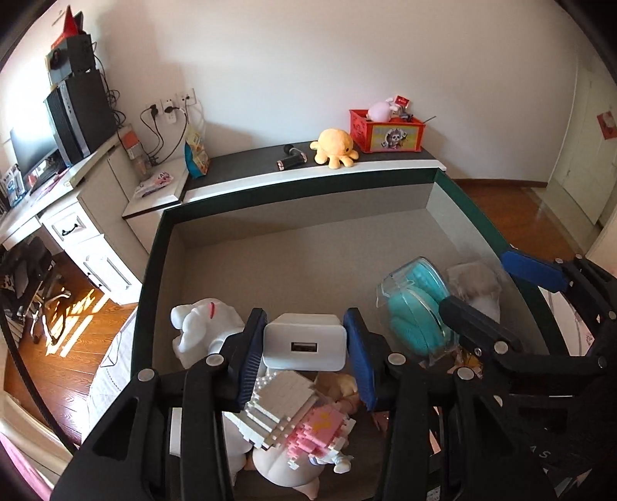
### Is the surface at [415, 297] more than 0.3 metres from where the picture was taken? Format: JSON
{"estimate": false}

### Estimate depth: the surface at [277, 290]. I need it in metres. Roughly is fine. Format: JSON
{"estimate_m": 0.19}

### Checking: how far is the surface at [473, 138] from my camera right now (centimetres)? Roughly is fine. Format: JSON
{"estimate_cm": 120}

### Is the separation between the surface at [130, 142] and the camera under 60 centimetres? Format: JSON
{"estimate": false}

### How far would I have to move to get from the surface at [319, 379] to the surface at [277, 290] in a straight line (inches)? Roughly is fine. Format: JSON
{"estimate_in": 4}

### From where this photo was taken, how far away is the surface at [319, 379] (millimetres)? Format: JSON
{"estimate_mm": 107}

